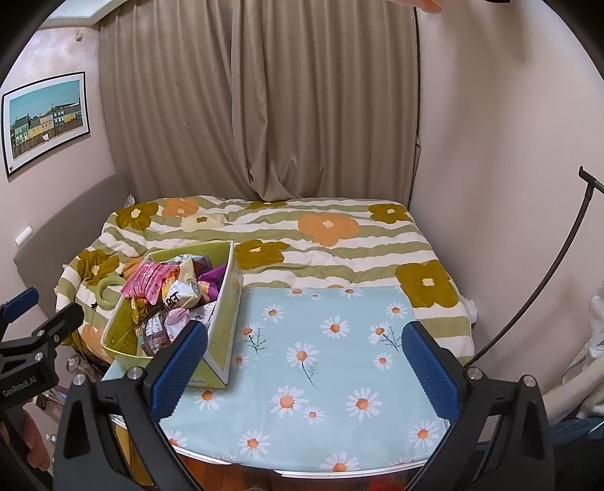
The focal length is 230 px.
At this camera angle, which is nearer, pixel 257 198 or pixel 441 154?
pixel 441 154

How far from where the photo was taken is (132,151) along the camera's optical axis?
3.644 feet

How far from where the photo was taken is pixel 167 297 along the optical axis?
1.275ft

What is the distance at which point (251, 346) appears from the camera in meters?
0.423

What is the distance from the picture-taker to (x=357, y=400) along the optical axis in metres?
0.327

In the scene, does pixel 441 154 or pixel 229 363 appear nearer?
pixel 229 363

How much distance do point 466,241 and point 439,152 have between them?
48.5 centimetres

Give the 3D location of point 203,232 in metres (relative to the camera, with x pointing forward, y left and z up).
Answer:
(1.076, 0.491, 0.126)

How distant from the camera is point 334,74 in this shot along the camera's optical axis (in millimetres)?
993

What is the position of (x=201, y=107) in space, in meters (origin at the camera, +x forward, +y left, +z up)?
(1.071, 0.599, 0.896)

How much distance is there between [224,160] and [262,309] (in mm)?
1180

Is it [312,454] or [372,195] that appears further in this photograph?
[372,195]

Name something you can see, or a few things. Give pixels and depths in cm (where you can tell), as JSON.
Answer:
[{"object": "bare cloth", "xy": [332, 359], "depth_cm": 39.9}, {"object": "black cable", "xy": [544, 280]}, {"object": "box", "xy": [223, 332], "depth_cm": 38.1}]

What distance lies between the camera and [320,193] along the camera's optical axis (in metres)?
1.489

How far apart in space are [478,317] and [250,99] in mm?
1527

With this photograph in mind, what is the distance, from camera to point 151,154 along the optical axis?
3.877ft

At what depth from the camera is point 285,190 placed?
134.5 centimetres

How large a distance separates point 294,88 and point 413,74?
70.4 cm
